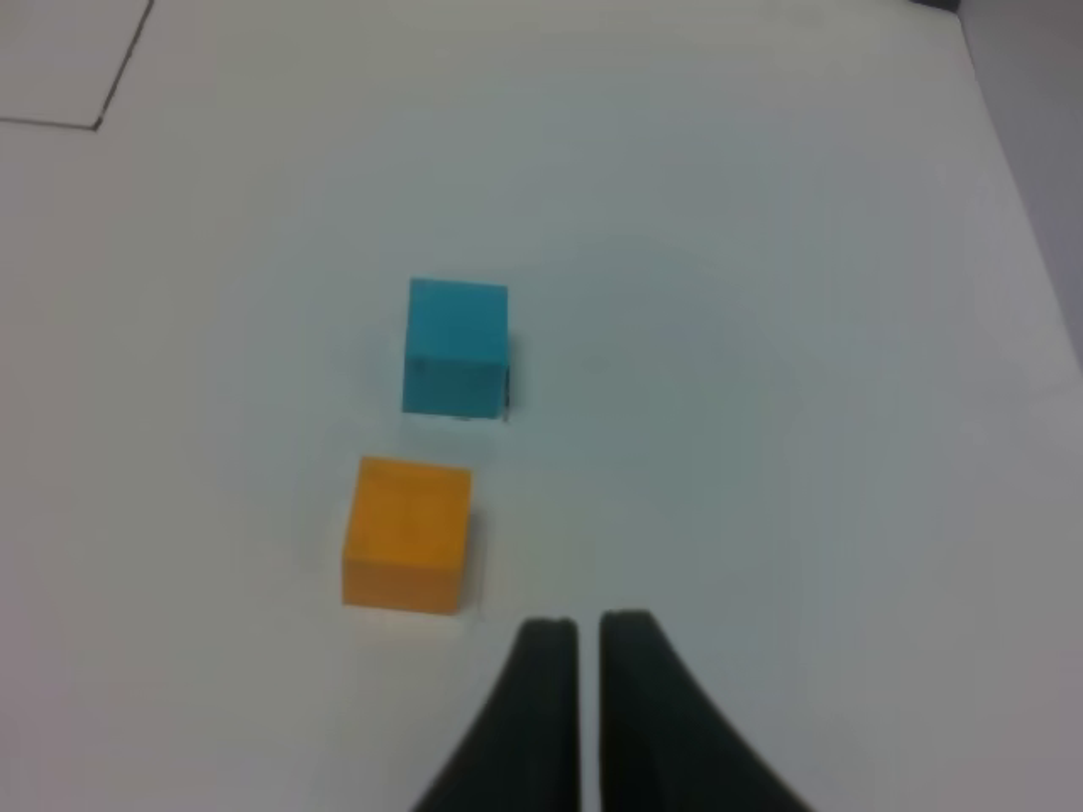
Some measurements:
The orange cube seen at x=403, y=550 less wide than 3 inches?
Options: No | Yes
Yes
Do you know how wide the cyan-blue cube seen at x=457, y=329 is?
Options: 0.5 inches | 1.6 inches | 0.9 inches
1.6 inches
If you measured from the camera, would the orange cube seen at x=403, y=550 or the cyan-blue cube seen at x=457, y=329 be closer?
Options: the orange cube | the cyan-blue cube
the orange cube
